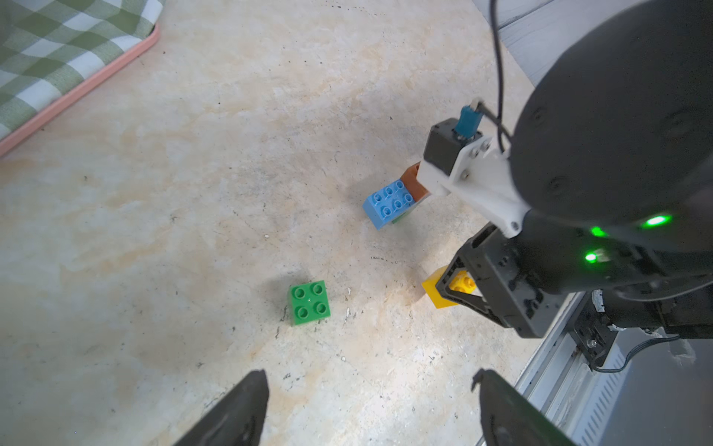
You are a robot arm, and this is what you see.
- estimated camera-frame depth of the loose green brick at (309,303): 22 cm
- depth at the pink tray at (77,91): 23 cm
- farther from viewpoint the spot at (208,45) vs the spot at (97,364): The spot at (208,45)
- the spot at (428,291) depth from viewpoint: 27 cm
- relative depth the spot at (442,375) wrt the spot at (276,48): -6 cm
